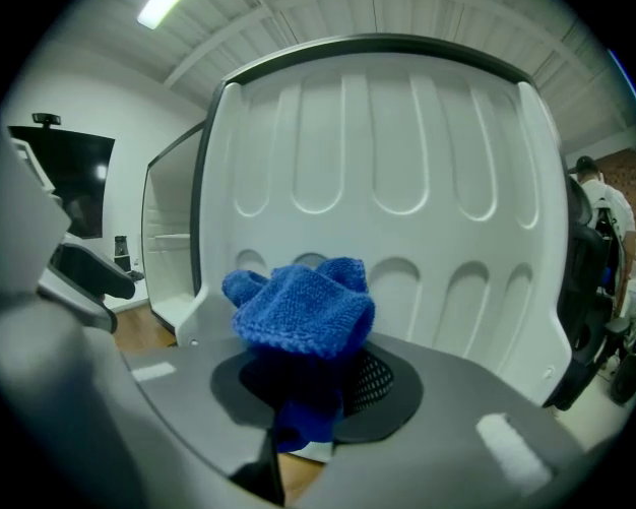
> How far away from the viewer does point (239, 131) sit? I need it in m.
~0.118 m.
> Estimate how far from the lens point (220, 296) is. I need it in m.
~0.134 m.
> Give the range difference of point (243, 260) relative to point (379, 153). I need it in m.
~0.038 m.
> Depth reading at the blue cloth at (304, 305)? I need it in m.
~0.064 m.
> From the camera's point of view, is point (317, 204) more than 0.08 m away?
Yes.
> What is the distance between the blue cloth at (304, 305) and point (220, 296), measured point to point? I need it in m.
~0.114 m.
